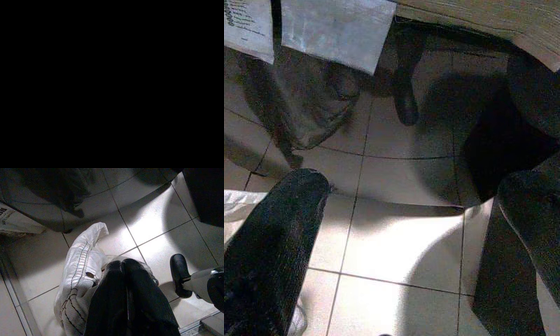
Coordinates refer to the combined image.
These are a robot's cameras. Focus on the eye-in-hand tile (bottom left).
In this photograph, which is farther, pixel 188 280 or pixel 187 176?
pixel 187 176

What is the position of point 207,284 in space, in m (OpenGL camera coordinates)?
(0.234, -0.081, -0.346)

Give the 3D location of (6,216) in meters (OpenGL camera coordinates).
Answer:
(-0.329, 0.110, -0.429)

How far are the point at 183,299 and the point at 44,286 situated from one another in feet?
2.050

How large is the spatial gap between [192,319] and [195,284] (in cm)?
29.0

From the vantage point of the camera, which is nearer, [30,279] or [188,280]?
[188,280]

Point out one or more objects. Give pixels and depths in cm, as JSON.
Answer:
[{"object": "floor tiles", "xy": [157, 220], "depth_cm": 64.9}]

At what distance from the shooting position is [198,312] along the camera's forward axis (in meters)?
0.614

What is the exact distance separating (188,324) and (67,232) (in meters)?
0.671

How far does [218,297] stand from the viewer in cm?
30.5

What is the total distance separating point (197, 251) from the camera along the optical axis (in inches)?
25.24

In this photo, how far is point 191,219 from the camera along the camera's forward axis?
2.133ft

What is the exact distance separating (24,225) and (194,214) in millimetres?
724

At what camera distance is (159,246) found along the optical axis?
25.34 inches

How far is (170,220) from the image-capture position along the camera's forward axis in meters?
0.649

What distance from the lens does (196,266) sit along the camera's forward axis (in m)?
0.636

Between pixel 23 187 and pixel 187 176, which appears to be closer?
pixel 23 187

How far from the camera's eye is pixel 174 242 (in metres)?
0.644
